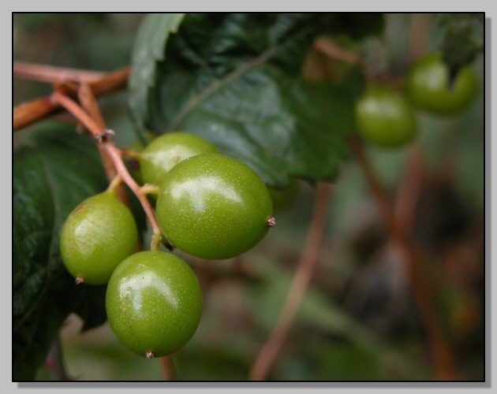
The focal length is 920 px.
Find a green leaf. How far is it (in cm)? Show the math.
Location: (36, 240)
Edge pixels: (31, 377), (57, 124)
Size in pixels = √((57 - 31)² + (377 - 124)²) = 254 px
Physical size ≈ 2.6 cm
Depth = focal length · physical size / size in pixels = 920 · 2.6 / 254 = 9.4 cm
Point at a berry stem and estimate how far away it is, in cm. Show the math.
Location: (113, 157)
Edge pixels: (57, 91), (161, 239)
Size in pixels = √((161 - 57)² + (239 - 91)²) = 181 px
Physical size ≈ 1.7 cm
Depth = focal length · physical size / size in pixels = 920 · 1.7 / 181 = 8.6 cm
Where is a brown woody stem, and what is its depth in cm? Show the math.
Location: (412, 268)
Edge pixels: (356, 138), (453, 379)
Size in pixels = √((453 - 356)² + (379 - 138)²) = 260 px
Physical size ≈ 3.8 cm
Depth = focal length · physical size / size in pixels = 920 · 3.8 / 260 = 13.4 cm
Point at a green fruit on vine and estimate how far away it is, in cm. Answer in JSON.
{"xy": [214, 207], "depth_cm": 7.8}
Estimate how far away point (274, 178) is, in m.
0.100
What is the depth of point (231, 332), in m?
0.159
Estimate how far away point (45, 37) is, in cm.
15.7
